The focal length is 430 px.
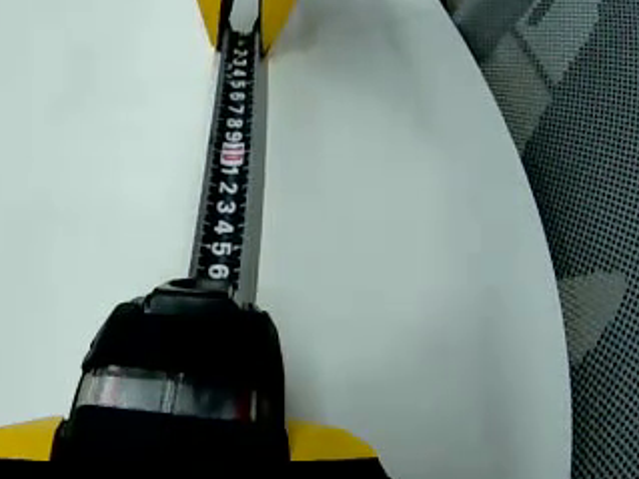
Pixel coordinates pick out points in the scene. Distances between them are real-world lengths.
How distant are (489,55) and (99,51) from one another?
11.97 inches

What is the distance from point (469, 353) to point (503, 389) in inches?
1.02

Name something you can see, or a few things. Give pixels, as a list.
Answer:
- black tape measure case (171, 421)

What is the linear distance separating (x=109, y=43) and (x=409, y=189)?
8.69 inches

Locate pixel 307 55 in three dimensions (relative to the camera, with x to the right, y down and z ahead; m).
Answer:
(-0.002, -0.121, 0.264)

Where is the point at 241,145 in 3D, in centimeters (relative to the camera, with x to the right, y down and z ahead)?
(-3.9, -4.8, 20.9)

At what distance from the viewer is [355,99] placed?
248 mm

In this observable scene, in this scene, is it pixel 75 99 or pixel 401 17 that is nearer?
pixel 75 99

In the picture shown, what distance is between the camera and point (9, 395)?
0.422 ft

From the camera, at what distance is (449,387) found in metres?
0.17

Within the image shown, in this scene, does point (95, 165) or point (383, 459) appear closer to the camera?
point (383, 459)

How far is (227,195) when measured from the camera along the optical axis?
0.19 meters

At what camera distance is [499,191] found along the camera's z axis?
9.19 inches

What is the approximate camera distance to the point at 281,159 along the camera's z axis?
0.21 m

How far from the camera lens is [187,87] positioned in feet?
0.76

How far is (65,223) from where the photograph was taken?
17.3 centimetres

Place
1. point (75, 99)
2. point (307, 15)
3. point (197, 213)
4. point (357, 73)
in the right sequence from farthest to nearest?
1. point (307, 15)
2. point (357, 73)
3. point (75, 99)
4. point (197, 213)

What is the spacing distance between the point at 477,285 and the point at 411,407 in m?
0.07
